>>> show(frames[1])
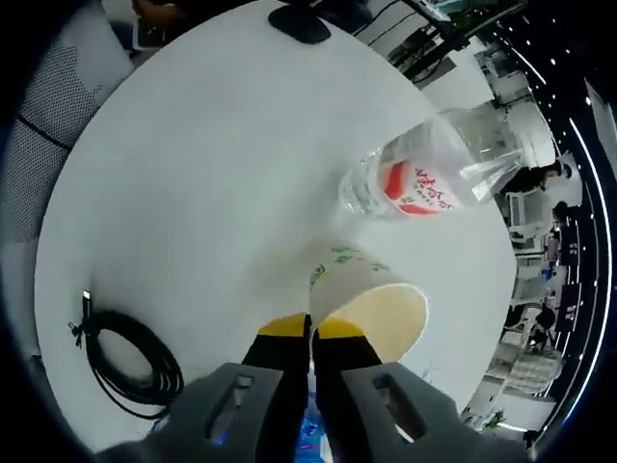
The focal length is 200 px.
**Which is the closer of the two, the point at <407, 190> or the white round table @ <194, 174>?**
point at <407, 190>

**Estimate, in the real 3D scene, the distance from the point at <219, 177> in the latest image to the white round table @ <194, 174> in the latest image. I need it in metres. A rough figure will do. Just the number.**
0.02

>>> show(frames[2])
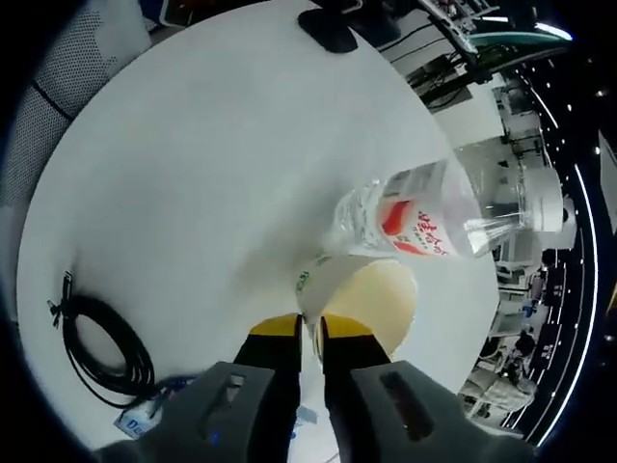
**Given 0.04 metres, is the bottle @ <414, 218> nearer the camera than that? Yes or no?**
no

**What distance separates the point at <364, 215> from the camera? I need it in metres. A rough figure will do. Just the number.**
0.15

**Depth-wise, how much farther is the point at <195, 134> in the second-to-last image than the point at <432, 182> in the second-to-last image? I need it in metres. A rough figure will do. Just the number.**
0.05

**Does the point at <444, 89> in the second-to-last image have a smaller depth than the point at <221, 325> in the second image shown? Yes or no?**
no

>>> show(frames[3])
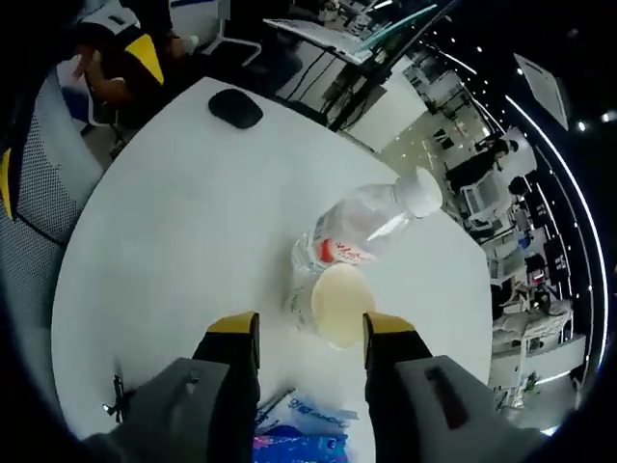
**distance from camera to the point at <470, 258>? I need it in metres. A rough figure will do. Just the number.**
0.55

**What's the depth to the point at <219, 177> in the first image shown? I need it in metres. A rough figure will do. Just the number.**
0.15

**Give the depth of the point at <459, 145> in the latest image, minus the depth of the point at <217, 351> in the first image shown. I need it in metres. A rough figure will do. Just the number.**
3.19

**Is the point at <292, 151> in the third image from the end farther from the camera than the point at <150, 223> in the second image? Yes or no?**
yes

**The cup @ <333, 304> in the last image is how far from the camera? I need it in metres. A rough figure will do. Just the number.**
0.16

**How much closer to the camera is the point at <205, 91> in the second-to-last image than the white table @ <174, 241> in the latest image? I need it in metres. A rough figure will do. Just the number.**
0.05

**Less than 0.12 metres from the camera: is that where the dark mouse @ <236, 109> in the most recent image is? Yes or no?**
no

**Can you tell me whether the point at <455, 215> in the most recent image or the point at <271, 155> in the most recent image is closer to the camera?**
point at <271, 155> in the most recent image

